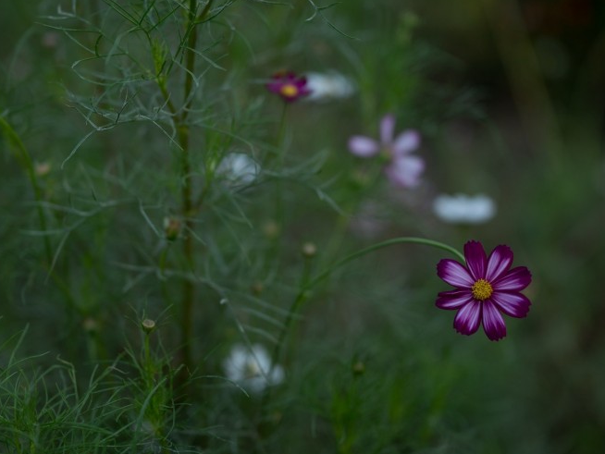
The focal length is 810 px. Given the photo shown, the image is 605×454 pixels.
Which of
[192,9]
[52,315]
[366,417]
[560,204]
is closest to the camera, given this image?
[192,9]

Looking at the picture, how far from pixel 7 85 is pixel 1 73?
0.39 feet

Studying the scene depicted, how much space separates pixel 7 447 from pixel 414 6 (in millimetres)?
2172

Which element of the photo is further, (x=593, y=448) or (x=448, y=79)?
(x=448, y=79)

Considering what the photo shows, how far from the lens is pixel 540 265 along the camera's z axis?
1.88m

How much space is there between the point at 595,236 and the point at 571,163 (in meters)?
0.25

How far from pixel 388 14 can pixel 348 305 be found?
61 cm

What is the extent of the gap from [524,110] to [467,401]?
158 centimetres

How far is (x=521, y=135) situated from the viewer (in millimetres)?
2814

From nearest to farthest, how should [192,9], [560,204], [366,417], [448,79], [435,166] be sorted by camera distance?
[192,9]
[366,417]
[560,204]
[435,166]
[448,79]

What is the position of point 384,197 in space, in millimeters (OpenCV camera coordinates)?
(132, -48, 1301)

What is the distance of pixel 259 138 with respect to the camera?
1.25m

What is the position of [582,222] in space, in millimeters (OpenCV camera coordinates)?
(731, -12, 2095)

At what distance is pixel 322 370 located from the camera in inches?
45.4

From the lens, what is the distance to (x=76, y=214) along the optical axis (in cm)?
97

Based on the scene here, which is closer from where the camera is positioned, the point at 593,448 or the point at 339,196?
the point at 339,196

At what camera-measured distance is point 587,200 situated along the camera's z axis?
6.95ft

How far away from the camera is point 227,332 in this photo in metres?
1.16

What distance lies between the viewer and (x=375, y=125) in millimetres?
1278

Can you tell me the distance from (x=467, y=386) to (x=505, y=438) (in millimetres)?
183

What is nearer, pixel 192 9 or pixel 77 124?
pixel 192 9

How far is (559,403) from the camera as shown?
162cm

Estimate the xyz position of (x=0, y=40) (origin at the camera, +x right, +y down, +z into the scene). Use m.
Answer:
(-0.73, -0.45, 1.97)
